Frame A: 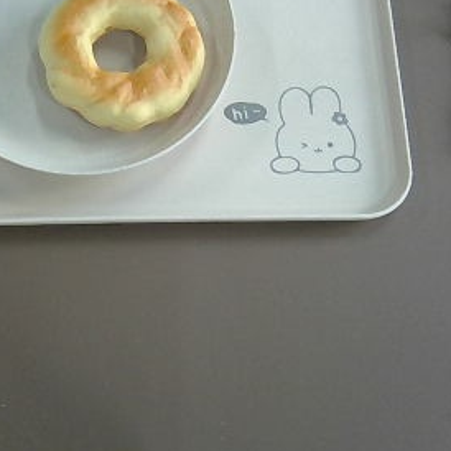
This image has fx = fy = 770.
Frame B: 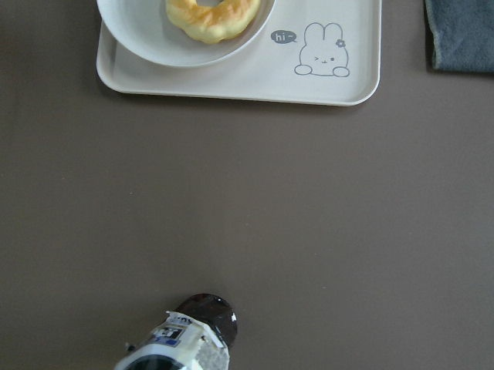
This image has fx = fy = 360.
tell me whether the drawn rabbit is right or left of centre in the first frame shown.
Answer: right
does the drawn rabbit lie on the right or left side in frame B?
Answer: right
